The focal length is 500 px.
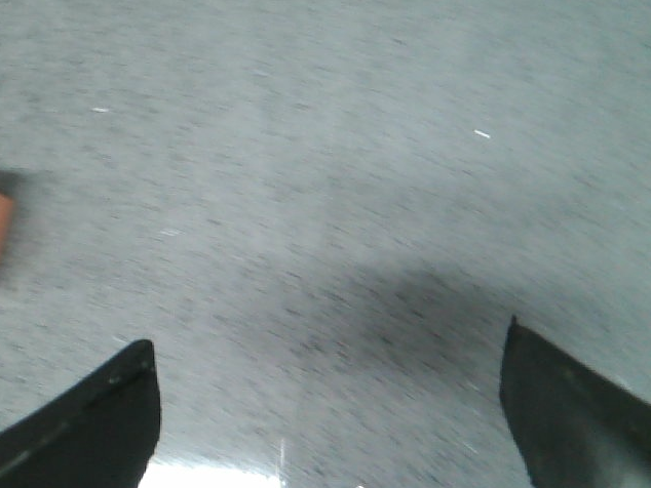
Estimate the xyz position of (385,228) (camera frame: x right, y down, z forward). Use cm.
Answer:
(3.7, -1.0, 31.1)

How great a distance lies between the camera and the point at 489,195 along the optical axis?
0.32 m

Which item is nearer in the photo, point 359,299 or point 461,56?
point 359,299

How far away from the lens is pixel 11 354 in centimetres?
28.3

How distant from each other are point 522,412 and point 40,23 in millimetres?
365

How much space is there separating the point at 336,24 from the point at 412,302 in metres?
0.19

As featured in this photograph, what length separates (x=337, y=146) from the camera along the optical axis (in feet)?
1.05

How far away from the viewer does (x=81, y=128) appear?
1.032ft

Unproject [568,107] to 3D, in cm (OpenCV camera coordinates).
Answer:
(16.0, -9.1, 33.6)

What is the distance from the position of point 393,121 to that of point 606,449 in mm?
273

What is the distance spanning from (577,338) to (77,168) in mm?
316

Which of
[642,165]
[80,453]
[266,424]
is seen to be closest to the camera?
[80,453]

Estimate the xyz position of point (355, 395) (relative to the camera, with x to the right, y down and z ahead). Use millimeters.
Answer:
(17, 85, 288)

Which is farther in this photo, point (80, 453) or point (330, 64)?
point (330, 64)

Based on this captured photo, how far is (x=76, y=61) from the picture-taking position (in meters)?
0.32

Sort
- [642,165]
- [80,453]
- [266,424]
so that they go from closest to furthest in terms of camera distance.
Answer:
1. [80,453]
2. [266,424]
3. [642,165]

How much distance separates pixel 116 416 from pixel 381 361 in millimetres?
215

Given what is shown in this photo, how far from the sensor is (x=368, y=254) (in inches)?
12.06

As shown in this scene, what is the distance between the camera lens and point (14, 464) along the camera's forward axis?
69mm

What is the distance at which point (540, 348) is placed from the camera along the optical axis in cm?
10.1

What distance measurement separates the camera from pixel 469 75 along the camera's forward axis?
33.7 centimetres

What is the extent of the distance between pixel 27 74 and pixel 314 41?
185mm
